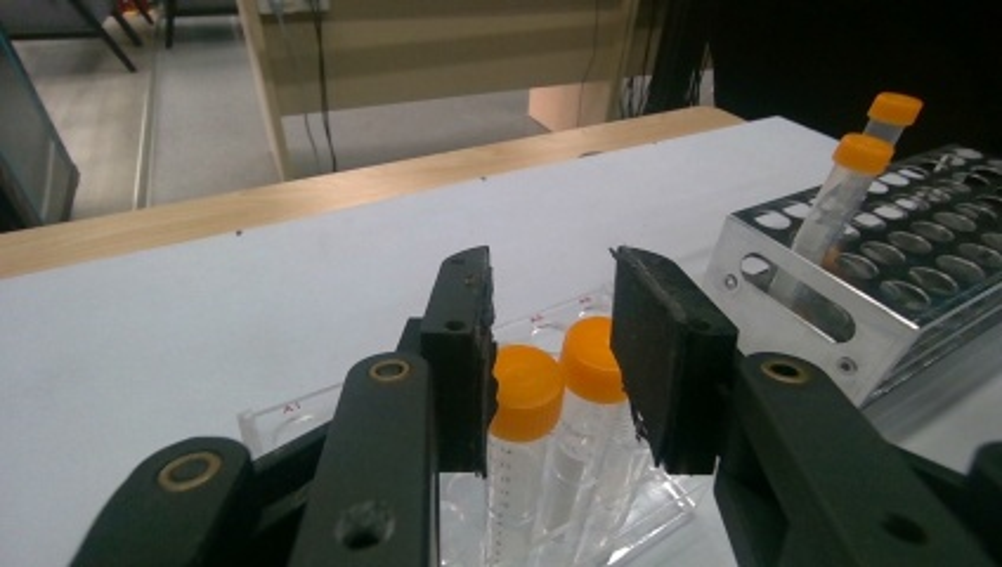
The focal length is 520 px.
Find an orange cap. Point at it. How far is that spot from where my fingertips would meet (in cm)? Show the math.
Where the fingertips would meet: at (546, 292), depth ~ 11.2 cm
Orange cap: at (528, 372), depth ~ 11.8 cm
Ahead = object depth - fingertip depth = 11.8 - 11.2 = 0.6 cm
Right of the fingertips ~ -0.4 cm
Down from the fingertips ~ 1.8 cm
Total distance = sqrt(ahead**2 + right**2 + down**2) = sqrt(0.6**2 + (-0.4)**2 + 1.8**2) = 1.9 cm
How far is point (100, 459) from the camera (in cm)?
22.6
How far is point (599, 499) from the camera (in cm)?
16.1
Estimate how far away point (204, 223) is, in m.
0.41
